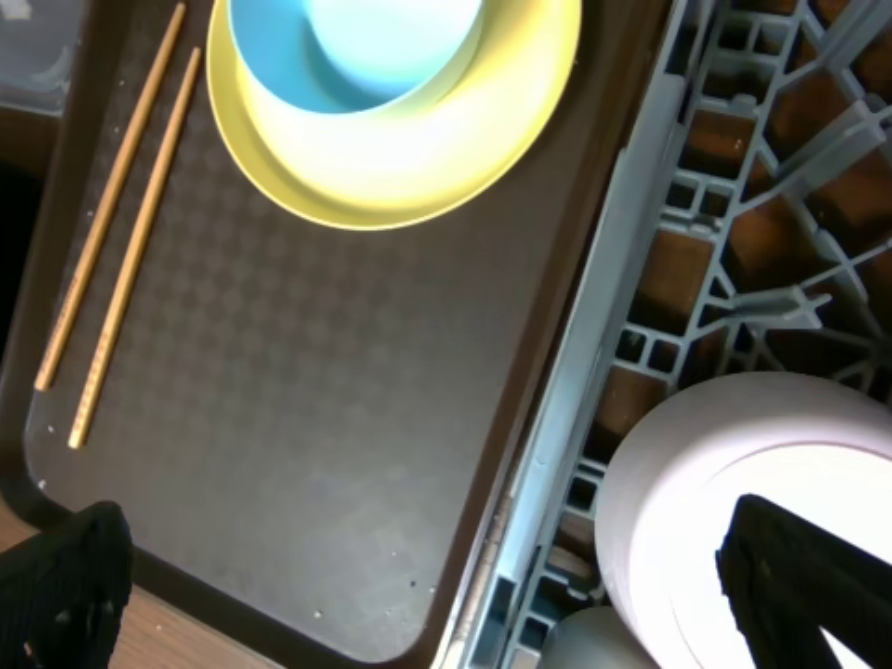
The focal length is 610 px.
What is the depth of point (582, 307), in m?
0.180
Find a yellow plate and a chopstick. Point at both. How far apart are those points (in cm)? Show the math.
Yellow plate: at (367, 173), depth: about 30.3 cm
Chopstick: at (93, 244), depth: about 34.9 cm
Gap in the image plane: about 16.5 cm
Depth gap = 34.9 - 30.3 = 4.6 cm
Total distance = sqrt(gap in the image plane^2 + depth gap^2) = sqrt(16.5^2 + 4.6^2) = 17.1 cm
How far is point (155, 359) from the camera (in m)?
0.341
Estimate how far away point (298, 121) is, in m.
0.313
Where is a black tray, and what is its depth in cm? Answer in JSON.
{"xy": [329, 363], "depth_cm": 31.1}
